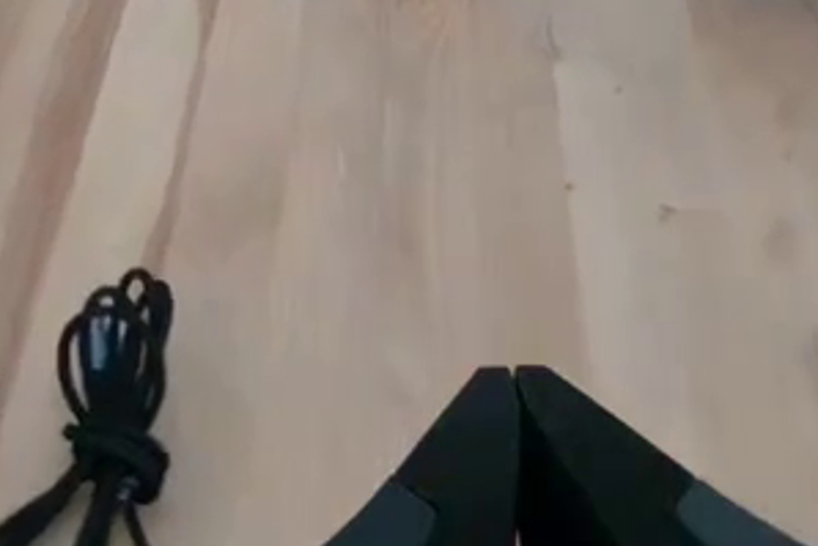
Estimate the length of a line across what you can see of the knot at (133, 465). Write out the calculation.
Physical size ≈ 3.5 cm
Edges: (88, 420), (160, 492)
Size in the image = √((160 − 88)² + (492 − 420)²) = 102 px
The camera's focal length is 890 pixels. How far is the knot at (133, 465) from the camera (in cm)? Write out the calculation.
Depth = focal length × physical size / size in the image = 890 × 3.5 / 102 = 30.5 cm
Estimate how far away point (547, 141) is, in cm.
45.9
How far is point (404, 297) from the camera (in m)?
0.389
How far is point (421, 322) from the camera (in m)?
0.384
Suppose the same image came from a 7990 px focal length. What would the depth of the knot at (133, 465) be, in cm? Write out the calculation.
Depth = focal length × physical size / size in the image = 7990 × 3.5 / 102 = 274.2 cm
